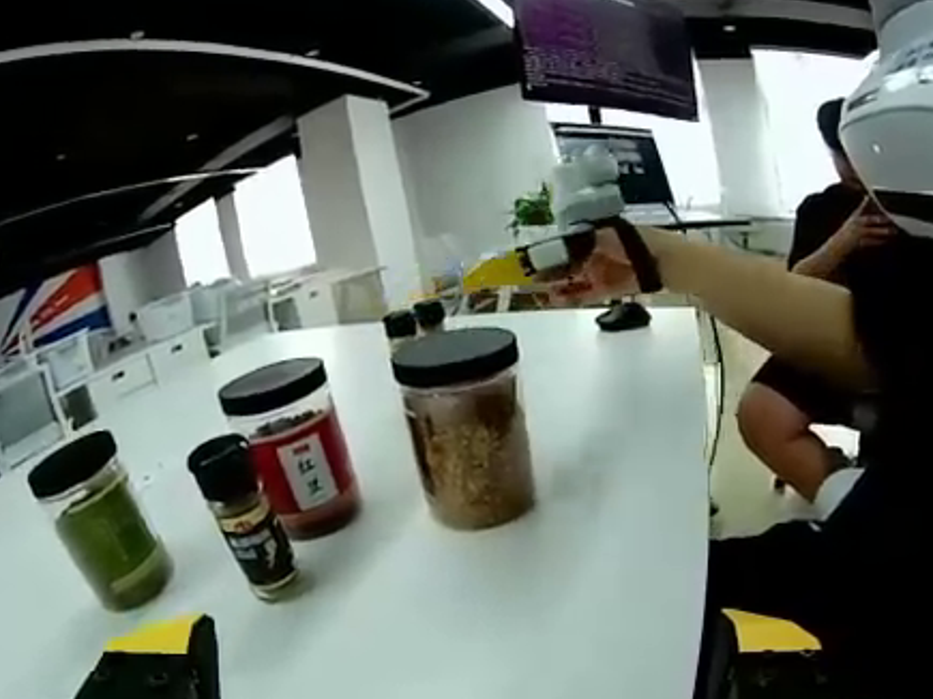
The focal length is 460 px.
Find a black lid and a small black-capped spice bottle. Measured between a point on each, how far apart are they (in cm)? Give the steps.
Black lid: at (462, 354), depth ≈ 27.4 cm
Small black-capped spice bottle: at (224, 470), depth ≈ 22.7 cm
Offset across the image ≈ 14.9 cm
Depth offset = 27.4 - 22.7 = 4.7 cm
Total distance = sqrt(offset across the image^2 + depth offset^2) = sqrt(14.9^2 + 4.7^2) = 15.6 cm
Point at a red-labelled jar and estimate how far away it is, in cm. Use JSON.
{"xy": [277, 406], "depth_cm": 28.7}
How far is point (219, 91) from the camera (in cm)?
281.8
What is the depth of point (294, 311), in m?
2.995
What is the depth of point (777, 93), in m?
2.859
